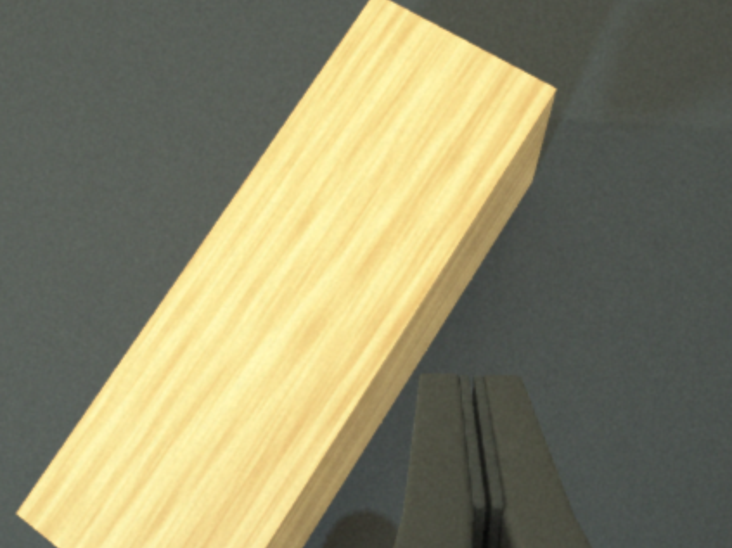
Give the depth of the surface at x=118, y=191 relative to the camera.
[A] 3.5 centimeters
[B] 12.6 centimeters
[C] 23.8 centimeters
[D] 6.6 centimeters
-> [C]
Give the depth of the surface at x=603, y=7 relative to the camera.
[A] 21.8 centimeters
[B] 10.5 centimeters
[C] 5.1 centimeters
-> [A]
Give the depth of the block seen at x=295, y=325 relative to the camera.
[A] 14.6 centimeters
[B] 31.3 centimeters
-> [A]
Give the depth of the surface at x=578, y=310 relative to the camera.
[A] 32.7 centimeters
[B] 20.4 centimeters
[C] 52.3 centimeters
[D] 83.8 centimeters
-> [B]
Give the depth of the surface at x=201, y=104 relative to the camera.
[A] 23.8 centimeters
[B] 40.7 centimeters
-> [A]
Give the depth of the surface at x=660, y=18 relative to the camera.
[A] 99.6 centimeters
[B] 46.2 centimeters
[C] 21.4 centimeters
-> [C]
